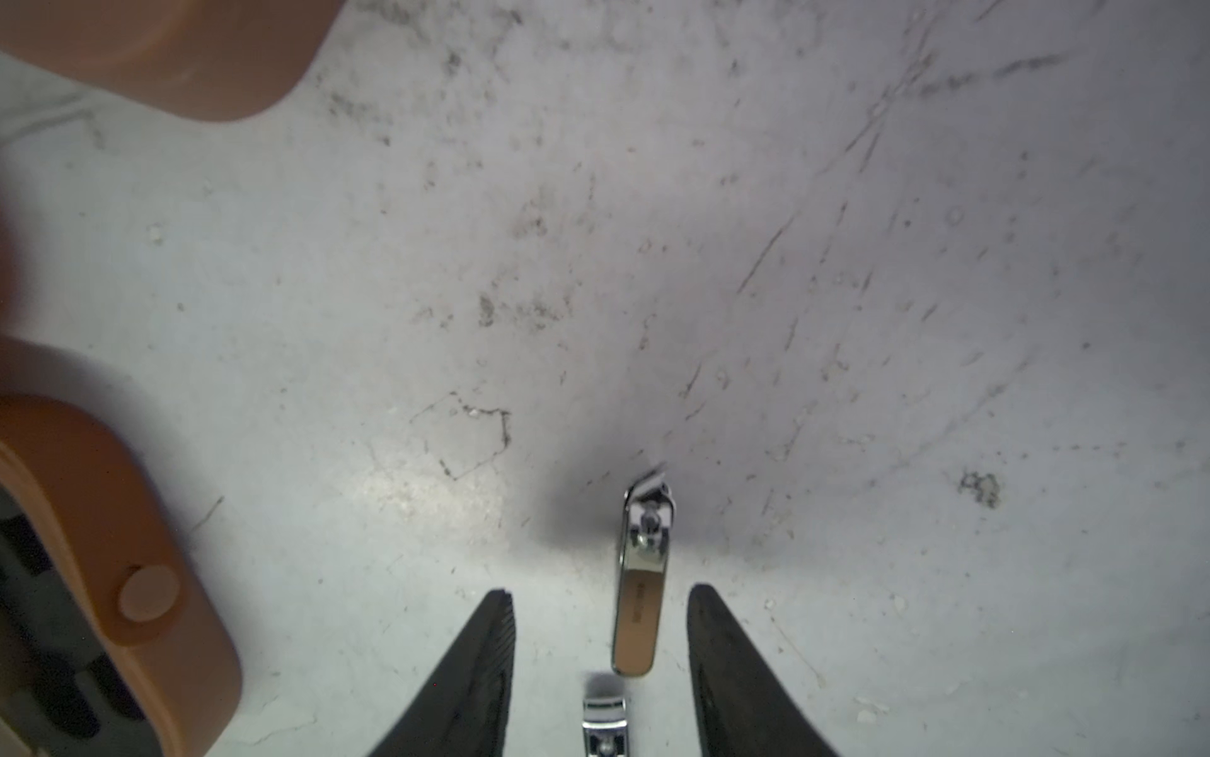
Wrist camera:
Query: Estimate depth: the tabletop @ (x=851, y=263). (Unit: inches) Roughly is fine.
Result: 4
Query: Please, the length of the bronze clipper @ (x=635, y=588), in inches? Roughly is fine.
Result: 2
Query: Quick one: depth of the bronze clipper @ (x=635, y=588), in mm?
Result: 109
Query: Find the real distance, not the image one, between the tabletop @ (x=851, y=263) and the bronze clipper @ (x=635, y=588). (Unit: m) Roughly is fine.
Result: 0.09
